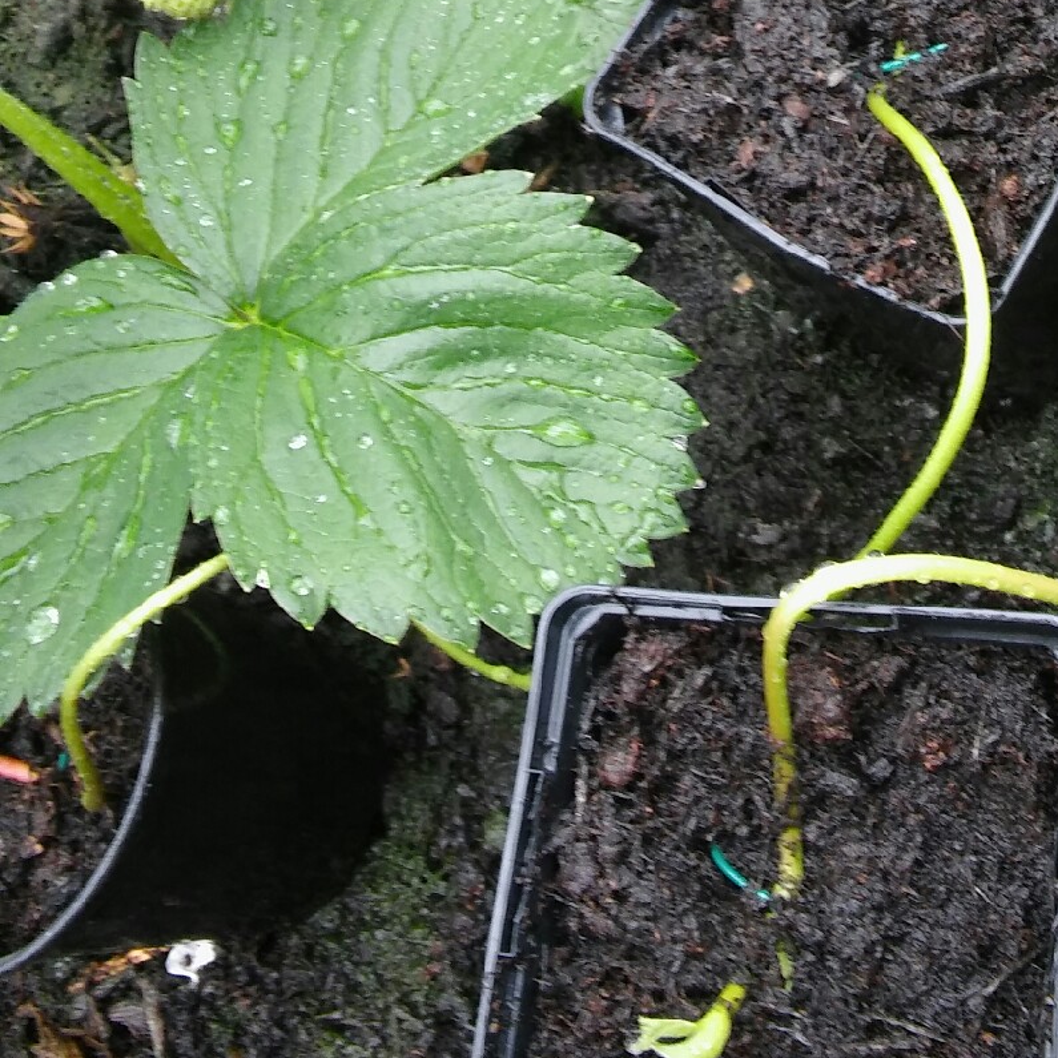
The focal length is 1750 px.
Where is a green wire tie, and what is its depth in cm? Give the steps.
Location: (910, 57)
Edge pixels: (881, 69), (946, 44)
Size in pixels = √((946 − 881)² + (69 − 44)²) = 70 px
Physical size ≈ 1.2 cm
Distance from the camera = focal length × physical size / size in pixels = 1750 × 1.2 / 70 = 30.0 cm
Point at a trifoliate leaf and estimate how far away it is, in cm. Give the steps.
Location: (446, 413)
Edge pixels: (198, 513), (666, 313)
Size in pixels = √((666 − 198)² + (513 − 313)²) = 509 px
Physical size ≈ 7.5 cm
Distance from the camera = focal length × physical size / size in pixels = 1750 × 7.5 / 509 = 25.8 cm
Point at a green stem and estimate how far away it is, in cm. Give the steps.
Location: (972, 325)
Edge pixels: (880, 89), (888, 548)
Size in pixels = √((888 − 880)² + (548 − 89)²) = 459 px
Physical size ≈ 7.0 cm
Distance from the camera = focal length × physical size / size in pixels = 1750 × 7.0 / 459 = 26.7 cm
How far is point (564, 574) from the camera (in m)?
0.26
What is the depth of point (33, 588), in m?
0.26
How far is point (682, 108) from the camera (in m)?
0.30
